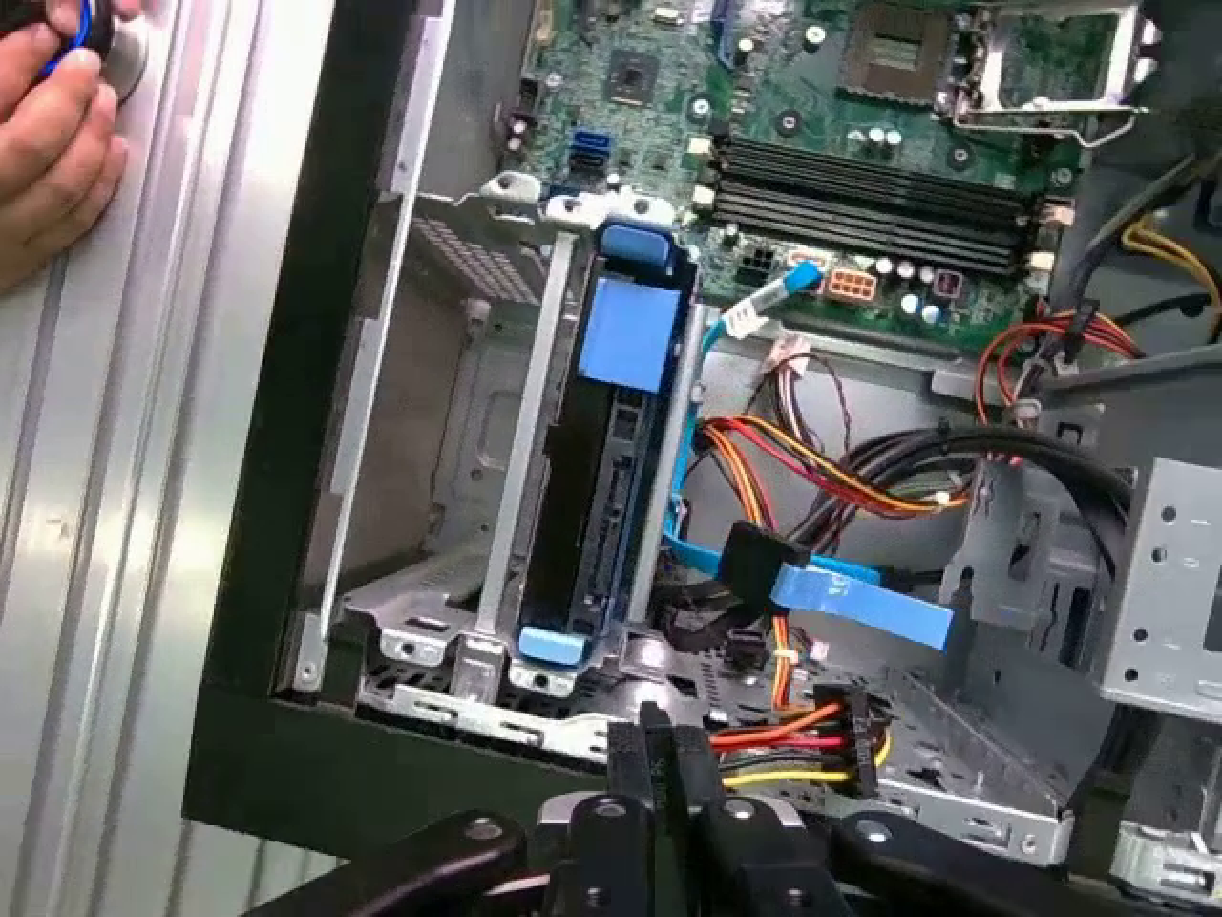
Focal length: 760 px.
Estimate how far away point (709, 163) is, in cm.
32.6
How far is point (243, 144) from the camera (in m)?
0.37
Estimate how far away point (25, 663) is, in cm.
37.7
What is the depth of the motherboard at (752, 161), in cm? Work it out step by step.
Actual size ≈ 25.0 cm
Opposite edges: (505, 144), (1074, 184)
Size in pixels = √((1074 - 505)² + (184 - 144)²) = 570 px
Distance from the camera = focal length × actual size / size in pixels = 760 × 25.0 / 570 = 33.3 cm
